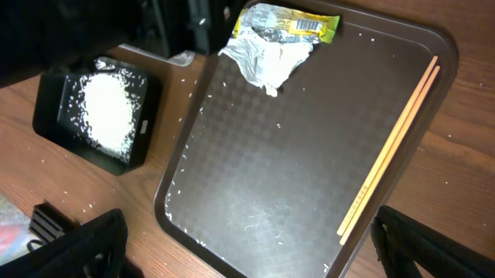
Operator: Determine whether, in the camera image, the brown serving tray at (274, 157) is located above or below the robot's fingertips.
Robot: above
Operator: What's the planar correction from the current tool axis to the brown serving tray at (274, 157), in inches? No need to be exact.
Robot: 2in right, then 4in down
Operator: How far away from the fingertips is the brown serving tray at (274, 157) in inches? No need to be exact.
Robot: 10in
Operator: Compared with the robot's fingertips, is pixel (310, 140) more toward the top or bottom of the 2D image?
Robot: top
